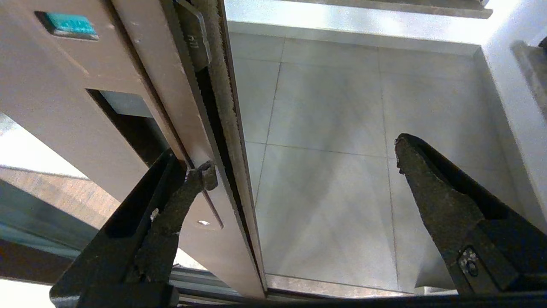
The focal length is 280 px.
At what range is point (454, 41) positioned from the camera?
1.673m

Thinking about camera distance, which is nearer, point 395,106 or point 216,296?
point 216,296

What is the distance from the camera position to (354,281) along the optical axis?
3.560 feet

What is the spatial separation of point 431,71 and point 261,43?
1.009 meters

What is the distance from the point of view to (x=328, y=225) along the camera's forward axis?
1196 millimetres

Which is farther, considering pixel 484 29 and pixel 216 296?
pixel 484 29

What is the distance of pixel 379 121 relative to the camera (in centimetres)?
142.4

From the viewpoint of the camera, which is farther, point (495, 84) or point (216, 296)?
point (495, 84)

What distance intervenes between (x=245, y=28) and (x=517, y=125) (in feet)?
5.211

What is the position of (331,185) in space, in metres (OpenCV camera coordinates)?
(0.265, 0.141, 1.278)

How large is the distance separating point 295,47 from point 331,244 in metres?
1.147

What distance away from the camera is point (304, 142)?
1.381 meters

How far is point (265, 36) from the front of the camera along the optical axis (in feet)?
5.599

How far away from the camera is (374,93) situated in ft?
4.926

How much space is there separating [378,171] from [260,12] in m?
1.205

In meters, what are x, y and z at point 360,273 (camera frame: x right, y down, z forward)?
(0.350, 0.482, 1.102)

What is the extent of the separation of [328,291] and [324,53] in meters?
1.270

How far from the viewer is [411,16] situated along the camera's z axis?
1.617 meters

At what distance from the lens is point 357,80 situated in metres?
1.540

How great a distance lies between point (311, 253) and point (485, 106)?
1.214 metres

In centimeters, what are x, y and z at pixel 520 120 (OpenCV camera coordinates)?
(121.2, -16.7, 133.1)
